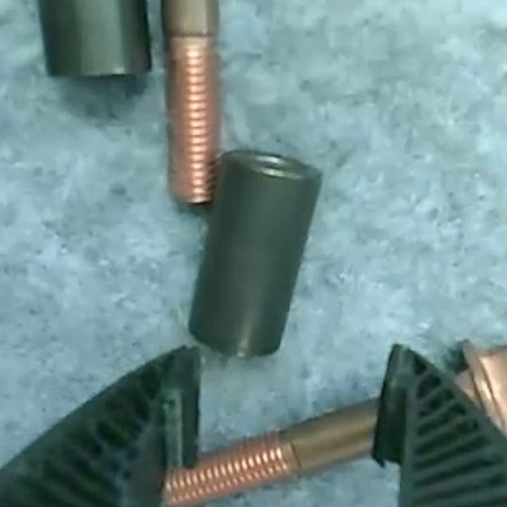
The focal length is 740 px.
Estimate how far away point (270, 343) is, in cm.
13.2
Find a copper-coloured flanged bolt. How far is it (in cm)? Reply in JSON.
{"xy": [320, 440], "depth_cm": 14.2}
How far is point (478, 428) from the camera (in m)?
0.109
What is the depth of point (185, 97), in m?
0.127
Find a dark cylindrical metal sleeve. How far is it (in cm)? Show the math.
Pixel: (254, 252)
Edge pixels: (231, 354), (274, 154)
Size in pixels = √((274 - 231)² + (354 - 154)²) = 205 px
Physical size ≈ 3.6 cm
Depth = focal length × physical size / size in pixels = 740 × 3.6 / 205 = 13.0 cm
